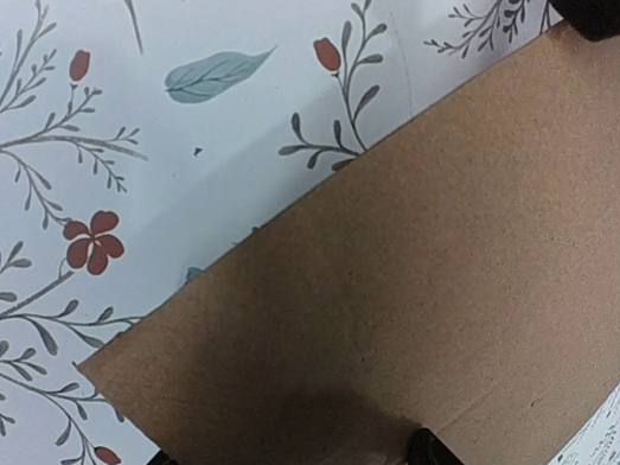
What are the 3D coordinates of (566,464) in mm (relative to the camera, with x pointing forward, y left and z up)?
(238, -204, -180)

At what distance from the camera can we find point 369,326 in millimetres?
82

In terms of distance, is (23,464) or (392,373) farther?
(23,464)

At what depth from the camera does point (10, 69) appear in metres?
0.083

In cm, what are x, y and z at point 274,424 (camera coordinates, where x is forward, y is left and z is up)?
(7.9, 0.7, -4.1)

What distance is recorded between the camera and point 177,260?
0.364 ft

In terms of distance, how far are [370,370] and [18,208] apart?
10.2 cm

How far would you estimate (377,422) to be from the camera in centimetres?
8.7

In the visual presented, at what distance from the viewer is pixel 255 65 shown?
105 mm

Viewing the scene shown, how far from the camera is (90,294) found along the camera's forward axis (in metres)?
0.104

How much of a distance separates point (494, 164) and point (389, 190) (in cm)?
2.8

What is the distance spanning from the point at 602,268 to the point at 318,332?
92mm

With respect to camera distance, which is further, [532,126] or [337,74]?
[337,74]

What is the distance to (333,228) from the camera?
3.01 inches

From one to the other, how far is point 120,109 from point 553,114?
11.3 cm

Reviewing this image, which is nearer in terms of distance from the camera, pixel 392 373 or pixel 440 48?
pixel 392 373

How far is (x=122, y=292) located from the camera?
0.108m
